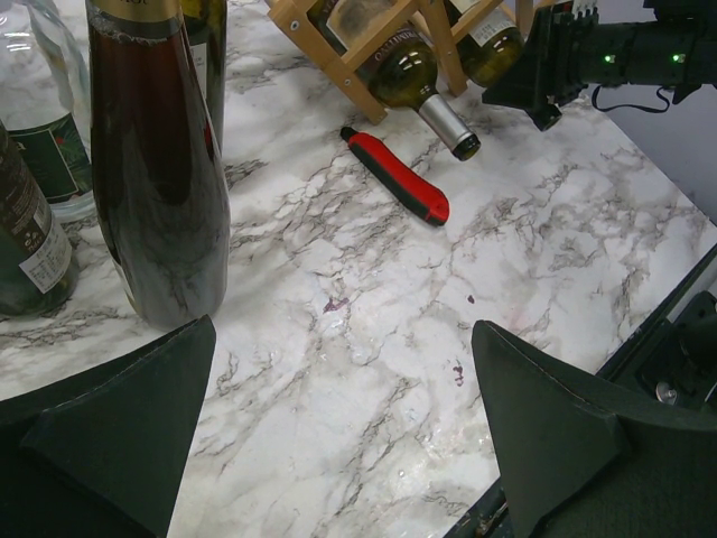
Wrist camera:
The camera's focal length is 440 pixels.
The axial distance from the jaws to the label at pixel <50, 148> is 0.18 m.
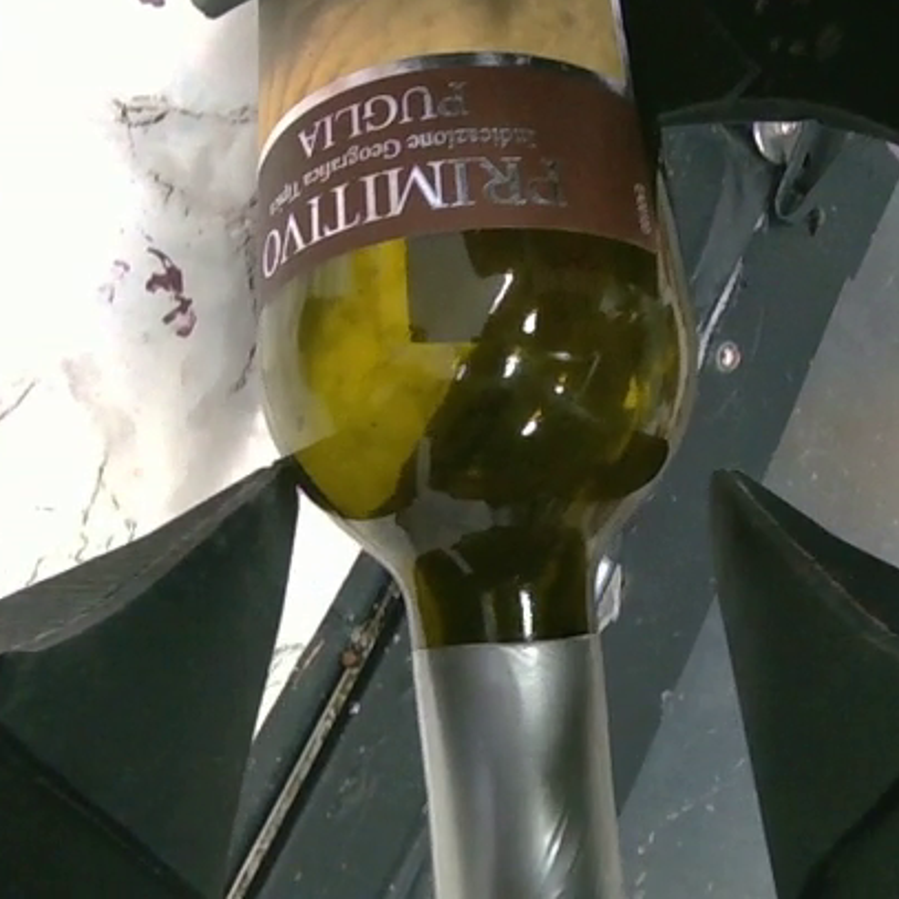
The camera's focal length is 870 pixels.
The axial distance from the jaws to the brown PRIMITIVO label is 0.02 m.
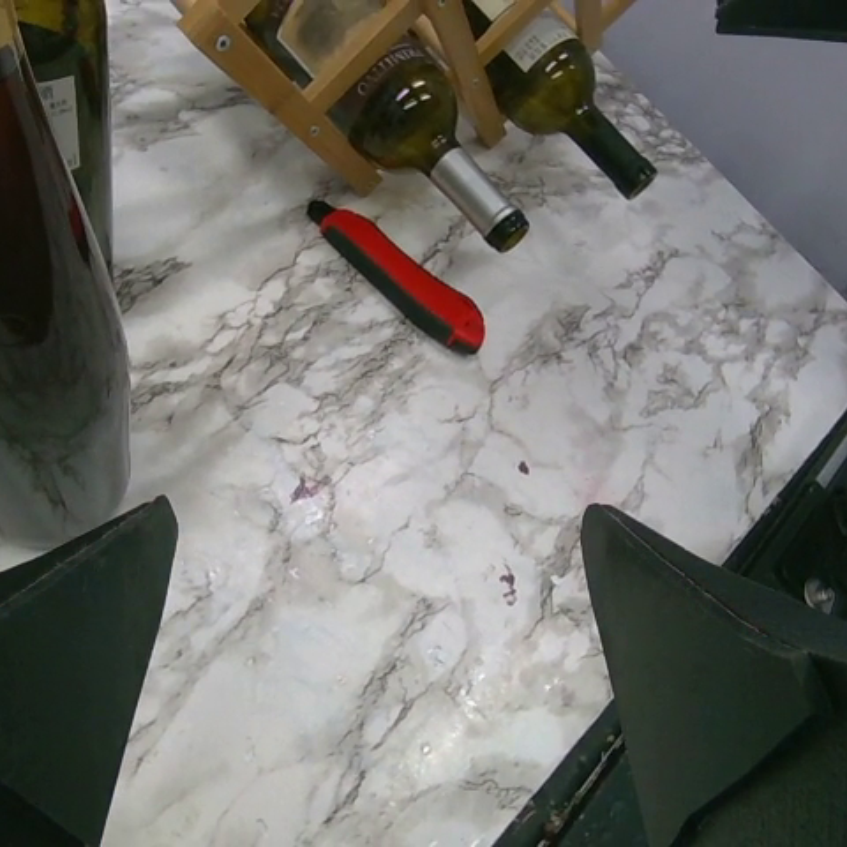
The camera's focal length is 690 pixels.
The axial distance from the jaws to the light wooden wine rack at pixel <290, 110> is 0.31 m.
